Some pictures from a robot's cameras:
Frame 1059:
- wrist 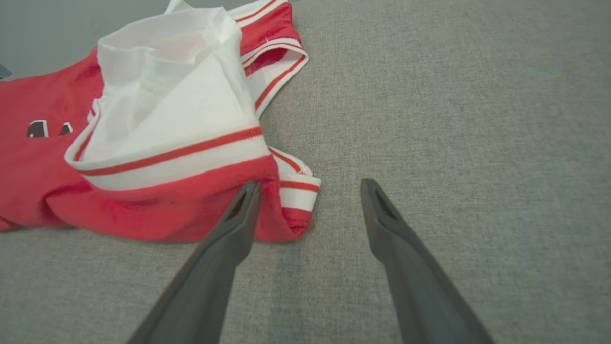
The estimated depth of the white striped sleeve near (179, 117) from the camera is 0.11 m.
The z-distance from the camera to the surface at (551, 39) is 0.15 m.
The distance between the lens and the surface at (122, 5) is 0.56 m.
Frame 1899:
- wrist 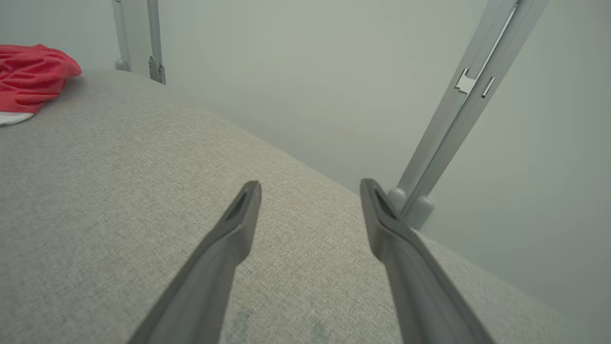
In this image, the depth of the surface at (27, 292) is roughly 0.14 m.
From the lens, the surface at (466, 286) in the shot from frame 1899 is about 0.22 m away.
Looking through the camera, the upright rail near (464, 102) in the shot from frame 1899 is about 0.43 m away.
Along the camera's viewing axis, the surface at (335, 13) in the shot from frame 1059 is 0.23 m out.
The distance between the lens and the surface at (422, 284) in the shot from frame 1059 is 0.06 m.
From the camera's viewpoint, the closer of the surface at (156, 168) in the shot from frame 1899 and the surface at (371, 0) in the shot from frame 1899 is the surface at (156, 168) in the shot from frame 1899.
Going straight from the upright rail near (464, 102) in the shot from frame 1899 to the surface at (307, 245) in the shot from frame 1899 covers 0.39 m.
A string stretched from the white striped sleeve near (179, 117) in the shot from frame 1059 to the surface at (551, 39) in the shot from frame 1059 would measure 0.22 m.
